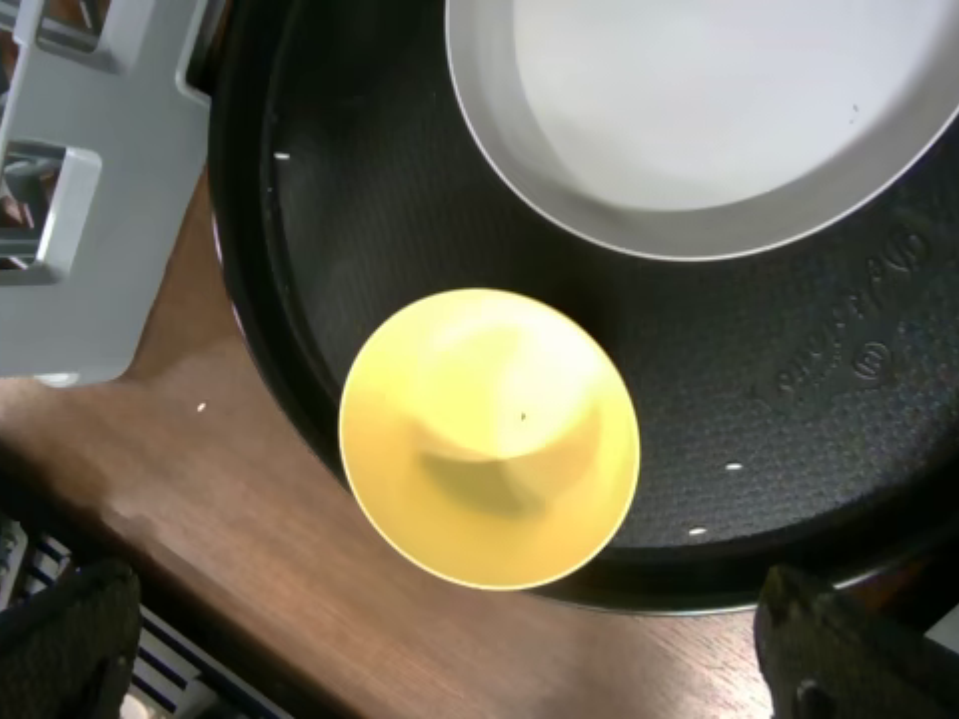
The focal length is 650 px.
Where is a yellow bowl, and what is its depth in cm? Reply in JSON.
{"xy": [490, 440], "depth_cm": 29.7}
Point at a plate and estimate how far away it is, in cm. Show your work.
Position in the image: (720, 110)
Edge pixels: (470, 130), (944, 130)
Size in pixels = 944 - 470 = 474 px
Physical size: about 16.4 cm
Distance = focal length * physical size / size in pixels = 650 * 16.4 / 474 = 22.5 cm
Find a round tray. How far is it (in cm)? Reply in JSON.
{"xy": [850, 400], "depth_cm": 25.2}
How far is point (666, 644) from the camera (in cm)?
29.2
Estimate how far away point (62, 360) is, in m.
0.313
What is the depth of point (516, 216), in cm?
28.1
